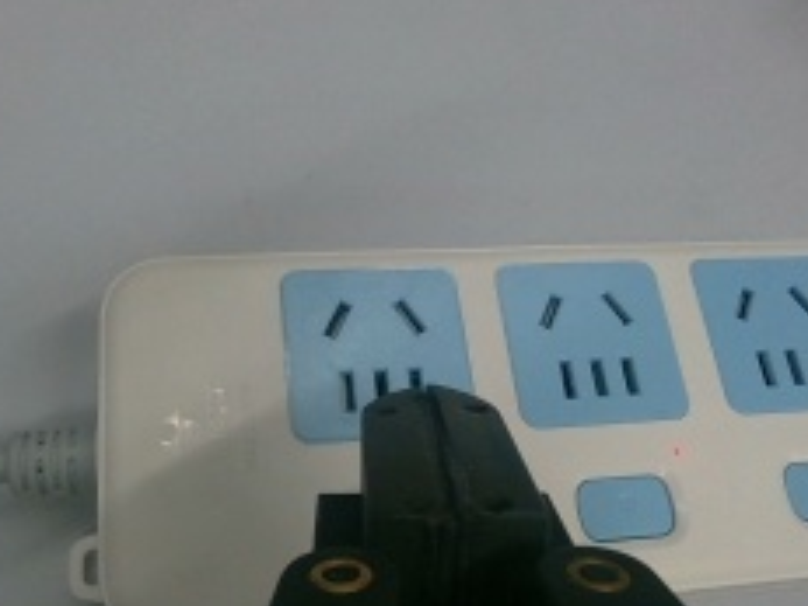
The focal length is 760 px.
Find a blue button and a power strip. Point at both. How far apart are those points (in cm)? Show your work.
Blue button: pixel (624, 499), depth ≈ 13.8 cm
Power strip: pixel (704, 376), depth ≈ 14.8 cm
Offset in the image plane ≈ 3.0 cm
Depth offset = 14.8 - 13.8 = 1.0 cm
Straight-line distance = sqrt(offset in the image plane^2 + depth offset^2) = sqrt(3.0^2 + 1.0^2) = 3.2 cm
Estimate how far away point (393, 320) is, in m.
0.144
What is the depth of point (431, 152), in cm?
19.7
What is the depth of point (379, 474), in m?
0.084
